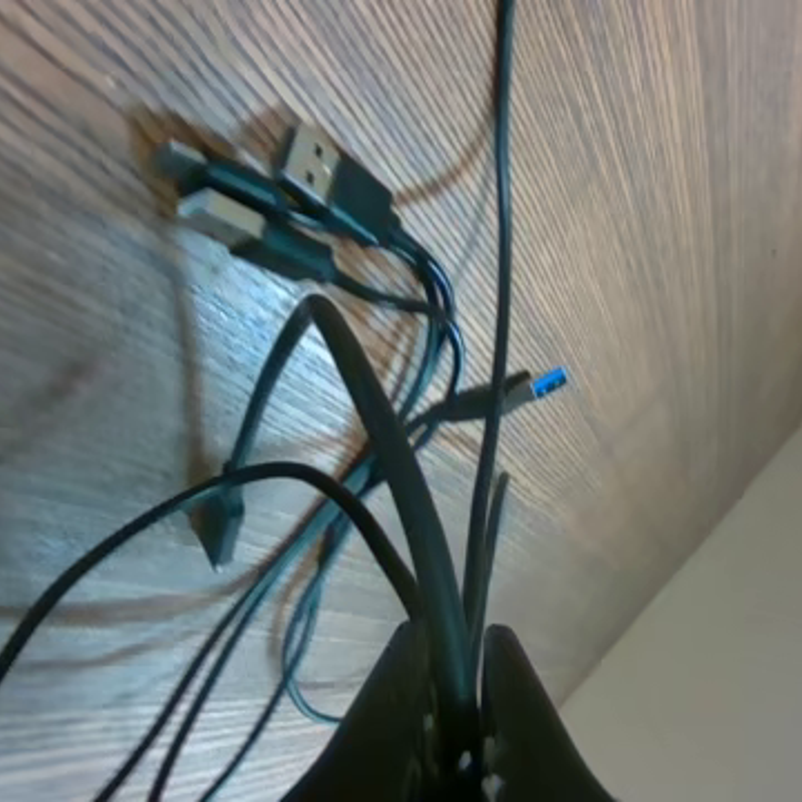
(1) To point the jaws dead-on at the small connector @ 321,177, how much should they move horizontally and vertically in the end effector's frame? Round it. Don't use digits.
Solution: three centimetres left, then five centimetres up
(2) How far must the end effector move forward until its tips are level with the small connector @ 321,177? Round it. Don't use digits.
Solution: nine centimetres
